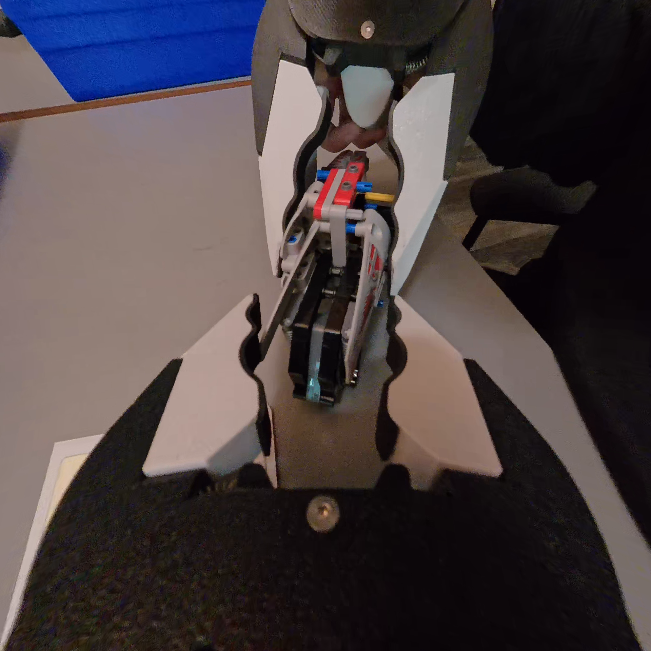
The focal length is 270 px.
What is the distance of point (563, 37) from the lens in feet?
0.567

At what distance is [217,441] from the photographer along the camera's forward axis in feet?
0.216

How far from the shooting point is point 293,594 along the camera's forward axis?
41 mm

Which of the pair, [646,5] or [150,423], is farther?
[646,5]

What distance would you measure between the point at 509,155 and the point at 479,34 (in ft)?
0.531

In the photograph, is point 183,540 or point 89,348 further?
point 89,348

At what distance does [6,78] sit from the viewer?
1.310 ft

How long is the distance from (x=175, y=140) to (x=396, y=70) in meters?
0.314

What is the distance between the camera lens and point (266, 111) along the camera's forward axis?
0.436 feet

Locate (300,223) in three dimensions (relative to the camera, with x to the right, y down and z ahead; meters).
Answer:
(-0.013, -0.054, 0.145)

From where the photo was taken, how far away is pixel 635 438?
0.158 metres

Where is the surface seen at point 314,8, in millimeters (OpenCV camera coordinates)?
(-5, -131, 113)

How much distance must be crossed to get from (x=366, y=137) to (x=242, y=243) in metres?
0.131

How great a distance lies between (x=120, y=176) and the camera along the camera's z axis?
29.0 cm

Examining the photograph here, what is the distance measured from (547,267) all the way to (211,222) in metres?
0.303

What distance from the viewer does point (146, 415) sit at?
72 millimetres

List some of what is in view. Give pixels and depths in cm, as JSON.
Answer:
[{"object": "lego model", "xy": [331, 281], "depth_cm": 15.0}, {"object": "grey tabletop", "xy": [105, 246], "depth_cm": 24.1}]
